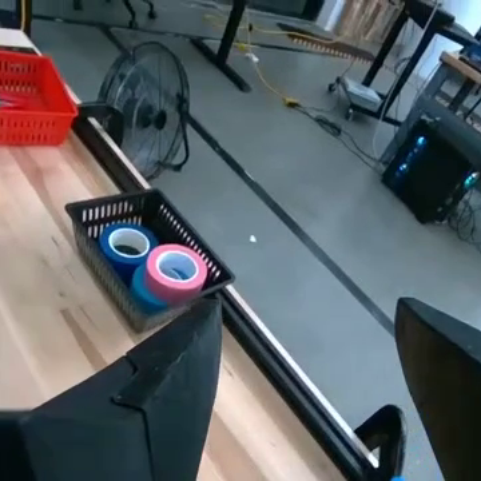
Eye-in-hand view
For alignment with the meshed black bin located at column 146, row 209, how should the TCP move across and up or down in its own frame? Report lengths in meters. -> Left: 0.161 m, then down: 0.088 m.
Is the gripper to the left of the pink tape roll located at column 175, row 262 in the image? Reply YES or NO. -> NO.
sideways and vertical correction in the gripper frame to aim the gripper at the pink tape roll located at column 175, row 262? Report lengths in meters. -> Left: 0.114 m, then down: 0.126 m.
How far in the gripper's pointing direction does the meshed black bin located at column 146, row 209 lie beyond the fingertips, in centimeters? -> 39.2 cm.
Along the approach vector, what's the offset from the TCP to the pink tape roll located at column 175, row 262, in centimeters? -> 32.1 cm.
